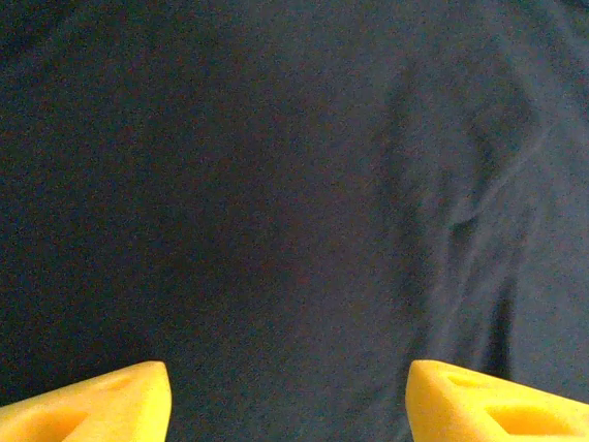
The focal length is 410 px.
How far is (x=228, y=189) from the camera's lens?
0.106m

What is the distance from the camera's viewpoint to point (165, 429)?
0.308 ft

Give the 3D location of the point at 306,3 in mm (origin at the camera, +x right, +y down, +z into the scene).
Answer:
(3, -65, 122)

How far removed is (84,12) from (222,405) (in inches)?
3.89

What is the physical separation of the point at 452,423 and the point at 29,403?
0.246 feet

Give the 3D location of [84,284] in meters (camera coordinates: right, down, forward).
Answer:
(-0.045, 0.014, 0.086)

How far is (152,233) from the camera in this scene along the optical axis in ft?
0.308

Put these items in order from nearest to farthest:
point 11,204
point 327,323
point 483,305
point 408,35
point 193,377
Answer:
1. point 11,204
2. point 193,377
3. point 327,323
4. point 408,35
5. point 483,305

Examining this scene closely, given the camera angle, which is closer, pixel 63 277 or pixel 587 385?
pixel 63 277

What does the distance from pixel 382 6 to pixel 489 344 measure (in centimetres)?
15.3

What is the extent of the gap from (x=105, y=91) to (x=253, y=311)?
0.215ft

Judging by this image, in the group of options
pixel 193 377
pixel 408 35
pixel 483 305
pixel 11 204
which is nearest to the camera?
pixel 11 204

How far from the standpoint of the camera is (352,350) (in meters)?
0.136

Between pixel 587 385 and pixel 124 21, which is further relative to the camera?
pixel 587 385

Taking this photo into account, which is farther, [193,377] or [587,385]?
[587,385]

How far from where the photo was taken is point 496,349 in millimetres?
194

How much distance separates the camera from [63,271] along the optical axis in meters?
0.083

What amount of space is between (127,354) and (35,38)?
70mm

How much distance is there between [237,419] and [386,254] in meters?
0.074

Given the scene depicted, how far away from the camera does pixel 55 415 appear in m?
0.070

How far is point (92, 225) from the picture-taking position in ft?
0.284

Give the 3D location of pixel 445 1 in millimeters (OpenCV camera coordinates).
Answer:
(60, -88, 165)

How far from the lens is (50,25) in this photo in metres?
0.082
